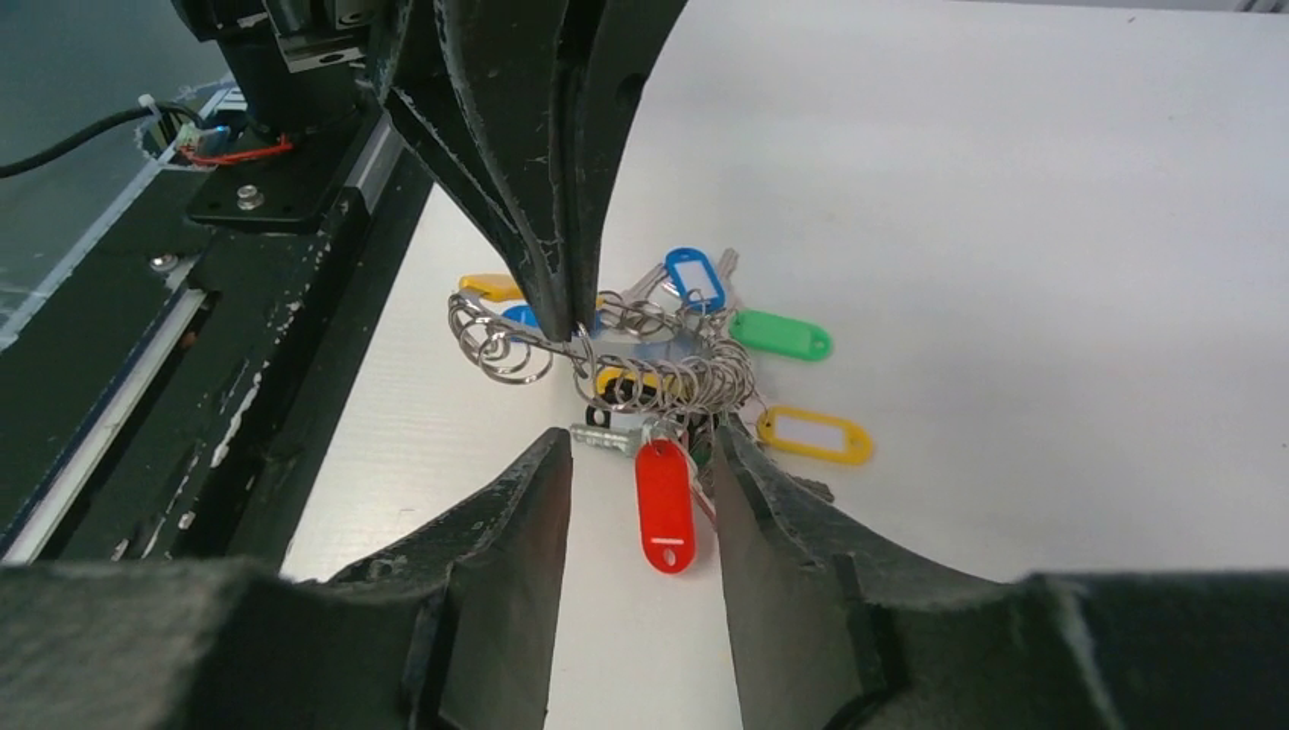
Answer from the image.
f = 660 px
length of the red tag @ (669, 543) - 1.9 inches
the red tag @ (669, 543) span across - 0.7 inches
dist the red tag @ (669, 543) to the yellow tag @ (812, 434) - 3.3 inches
